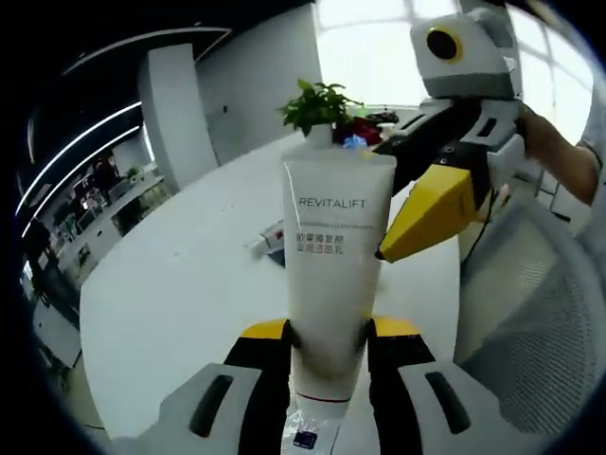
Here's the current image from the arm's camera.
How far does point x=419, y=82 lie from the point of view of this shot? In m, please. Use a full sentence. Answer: The estimated depth of point x=419, y=82 from the camera is 1.43 metres.
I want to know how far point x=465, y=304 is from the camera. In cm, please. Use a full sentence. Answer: From where the picture was taken, point x=465, y=304 is about 23 centimetres away.
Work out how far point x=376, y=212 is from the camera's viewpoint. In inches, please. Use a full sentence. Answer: In this image, the depth of point x=376, y=212 is roughly 3 inches.
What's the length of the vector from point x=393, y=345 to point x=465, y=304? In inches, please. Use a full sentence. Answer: Measured point to point, point x=393, y=345 and point x=465, y=304 are 10 inches apart.
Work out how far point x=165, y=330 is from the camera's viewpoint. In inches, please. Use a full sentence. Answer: The z-distance from the camera to point x=165, y=330 is 9 inches.
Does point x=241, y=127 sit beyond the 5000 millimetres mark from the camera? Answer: no
